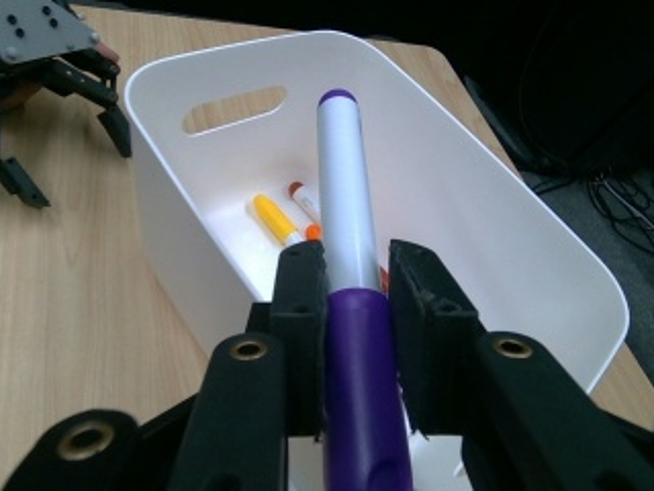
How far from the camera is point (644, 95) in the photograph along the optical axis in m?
1.36

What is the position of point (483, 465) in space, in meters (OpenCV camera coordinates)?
(0.025, 0.035, 0.071)

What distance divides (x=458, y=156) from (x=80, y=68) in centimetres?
29.1

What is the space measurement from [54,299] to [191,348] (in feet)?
0.32

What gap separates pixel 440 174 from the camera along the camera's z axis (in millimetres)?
311

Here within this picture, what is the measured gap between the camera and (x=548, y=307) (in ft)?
0.93

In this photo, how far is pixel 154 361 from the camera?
291mm

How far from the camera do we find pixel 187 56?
239 mm

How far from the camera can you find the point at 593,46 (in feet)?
4.55

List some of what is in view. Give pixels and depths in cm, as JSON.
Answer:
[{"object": "bin", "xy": [520, 246], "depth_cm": 28.8}, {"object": "yellow marker", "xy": [276, 219], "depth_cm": 35.9}]

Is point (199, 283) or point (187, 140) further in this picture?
point (187, 140)

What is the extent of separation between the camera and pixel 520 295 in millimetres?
300

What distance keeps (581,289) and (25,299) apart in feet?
1.15

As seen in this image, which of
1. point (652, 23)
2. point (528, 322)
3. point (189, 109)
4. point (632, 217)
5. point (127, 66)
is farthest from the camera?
point (632, 217)

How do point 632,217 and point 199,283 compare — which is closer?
point 199,283

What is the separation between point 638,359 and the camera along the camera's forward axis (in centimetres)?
136.0

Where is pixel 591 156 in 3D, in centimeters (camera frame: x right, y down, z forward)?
(95.3, -32.1, 161.3)

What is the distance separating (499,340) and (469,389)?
1.0 centimetres
